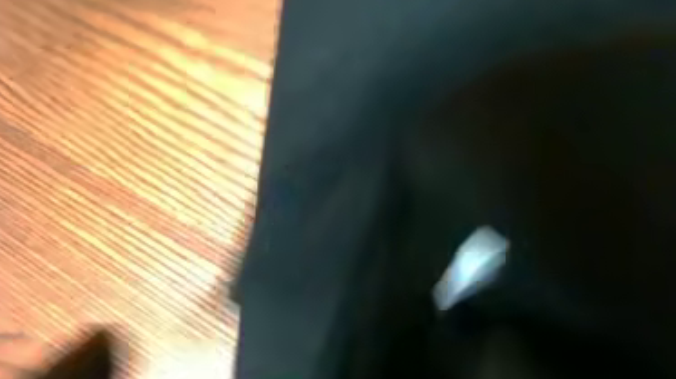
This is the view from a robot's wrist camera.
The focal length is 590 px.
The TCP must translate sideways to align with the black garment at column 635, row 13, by 0.100 metres right.
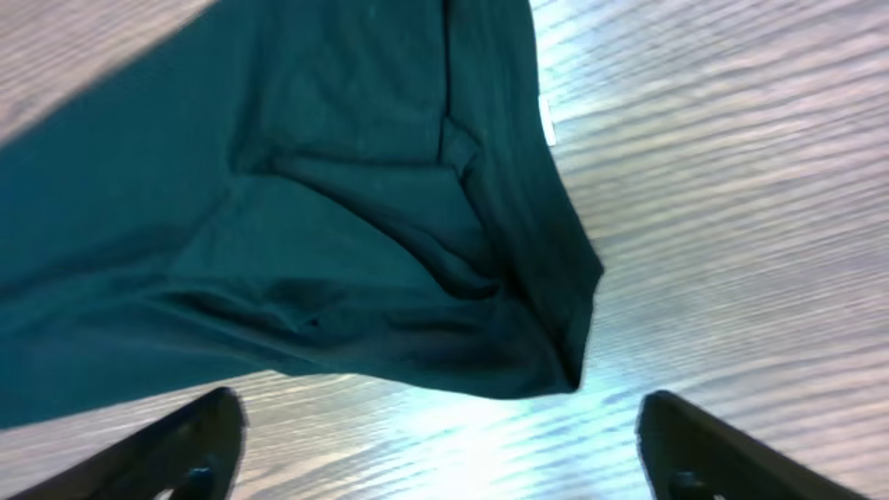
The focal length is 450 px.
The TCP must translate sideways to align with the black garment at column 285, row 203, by 0.091 metres left.
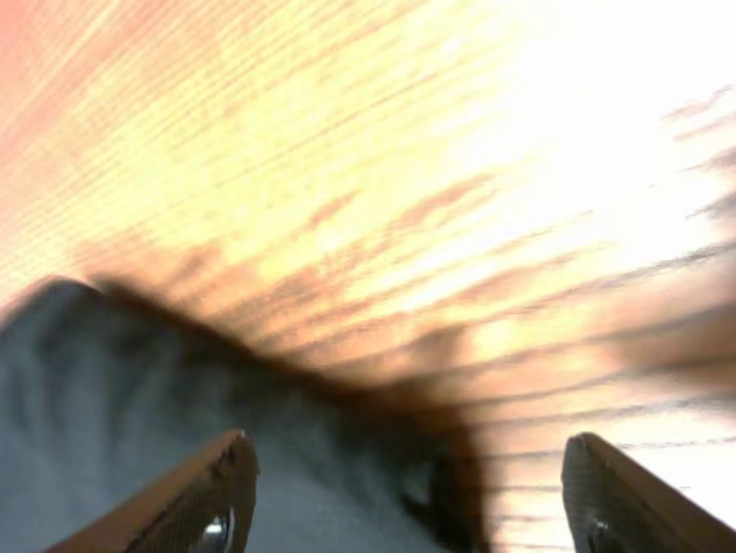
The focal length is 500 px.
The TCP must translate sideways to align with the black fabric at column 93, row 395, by 0.125 metres left.
